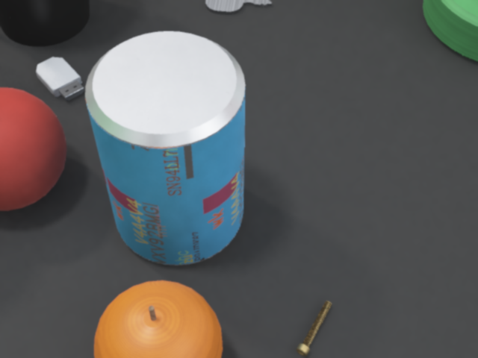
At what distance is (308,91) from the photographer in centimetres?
47.2

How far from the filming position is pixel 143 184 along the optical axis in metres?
0.329

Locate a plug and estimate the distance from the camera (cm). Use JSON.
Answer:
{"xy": [60, 78], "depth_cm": 46.7}

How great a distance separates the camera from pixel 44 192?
39.5 cm

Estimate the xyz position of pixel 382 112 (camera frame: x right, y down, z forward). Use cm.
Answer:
(9.4, -4.4, 46.1)

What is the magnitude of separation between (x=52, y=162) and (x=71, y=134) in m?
0.065

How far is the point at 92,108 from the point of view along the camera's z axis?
317mm

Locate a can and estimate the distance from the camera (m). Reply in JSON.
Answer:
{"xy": [171, 143], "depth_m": 0.305}

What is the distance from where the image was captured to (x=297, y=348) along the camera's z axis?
0.357 metres

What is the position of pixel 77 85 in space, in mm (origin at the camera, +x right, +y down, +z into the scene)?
(-107, -62, 466)

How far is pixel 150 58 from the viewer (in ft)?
1.090

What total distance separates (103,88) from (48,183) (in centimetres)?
9.3

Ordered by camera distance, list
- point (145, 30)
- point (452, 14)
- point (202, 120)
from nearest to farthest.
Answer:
point (202, 120), point (452, 14), point (145, 30)

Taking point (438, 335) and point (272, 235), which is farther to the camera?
point (272, 235)

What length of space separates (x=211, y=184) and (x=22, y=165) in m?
0.107

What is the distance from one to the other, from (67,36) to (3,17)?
0.145ft

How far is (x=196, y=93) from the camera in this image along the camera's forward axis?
1.046ft

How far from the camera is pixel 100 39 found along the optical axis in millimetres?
501

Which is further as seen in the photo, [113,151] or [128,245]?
[128,245]
